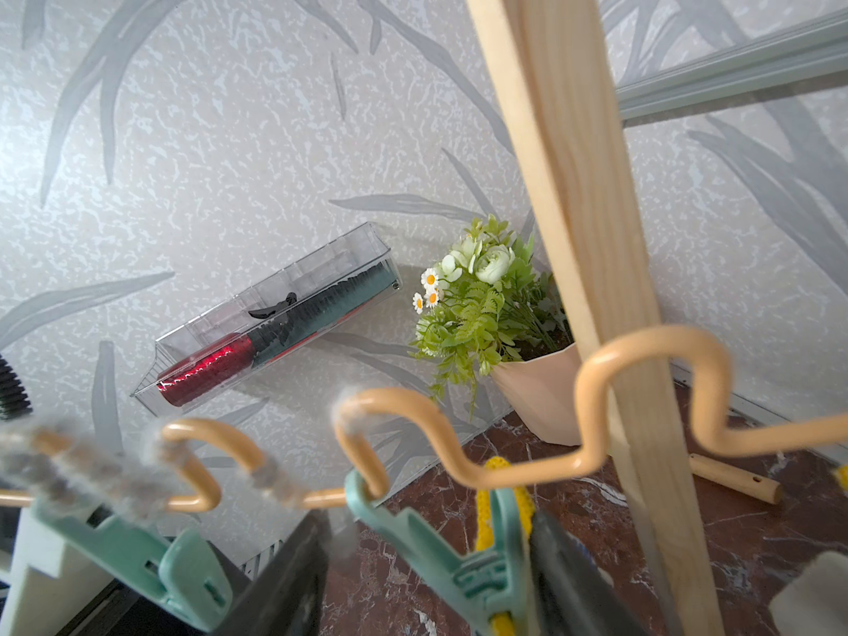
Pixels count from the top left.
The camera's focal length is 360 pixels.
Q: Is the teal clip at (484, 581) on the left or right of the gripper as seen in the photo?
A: Right.
